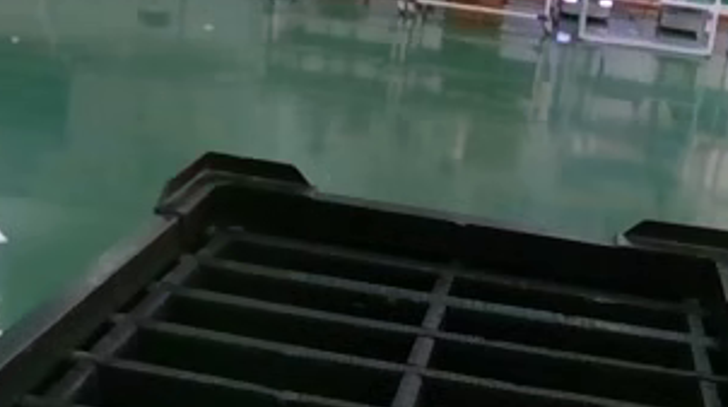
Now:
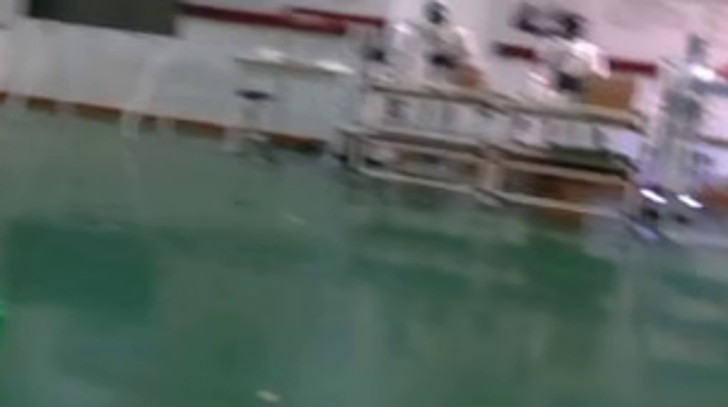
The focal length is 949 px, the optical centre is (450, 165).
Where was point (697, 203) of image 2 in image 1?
[613, 4]
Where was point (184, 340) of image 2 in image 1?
[100, 147]
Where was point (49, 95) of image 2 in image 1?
out of view
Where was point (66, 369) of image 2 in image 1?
out of view
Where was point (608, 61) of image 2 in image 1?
out of view
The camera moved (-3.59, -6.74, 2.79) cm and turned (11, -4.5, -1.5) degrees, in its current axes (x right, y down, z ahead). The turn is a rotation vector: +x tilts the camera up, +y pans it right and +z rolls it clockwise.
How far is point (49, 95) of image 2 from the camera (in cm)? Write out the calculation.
Same point in image 1: out of view, so can't triangulate
Depth ~ 748.5 cm
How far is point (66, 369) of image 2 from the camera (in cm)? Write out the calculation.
Same point in image 1: out of view, so can't triangulate
Depth ~ 292.4 cm
